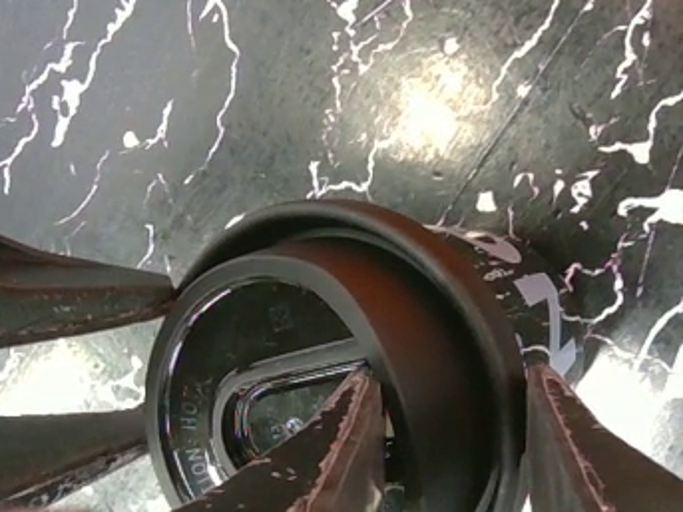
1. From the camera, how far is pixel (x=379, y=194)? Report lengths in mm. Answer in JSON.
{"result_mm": 257}
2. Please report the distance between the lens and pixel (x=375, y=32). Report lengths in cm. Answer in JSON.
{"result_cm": 25.2}
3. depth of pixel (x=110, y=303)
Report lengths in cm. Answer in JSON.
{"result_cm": 17.0}
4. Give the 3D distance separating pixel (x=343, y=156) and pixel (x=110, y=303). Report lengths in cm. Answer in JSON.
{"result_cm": 11.2}
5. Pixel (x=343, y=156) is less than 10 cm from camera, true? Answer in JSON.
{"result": false}
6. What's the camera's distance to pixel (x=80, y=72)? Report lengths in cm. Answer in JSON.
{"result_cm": 30.7}
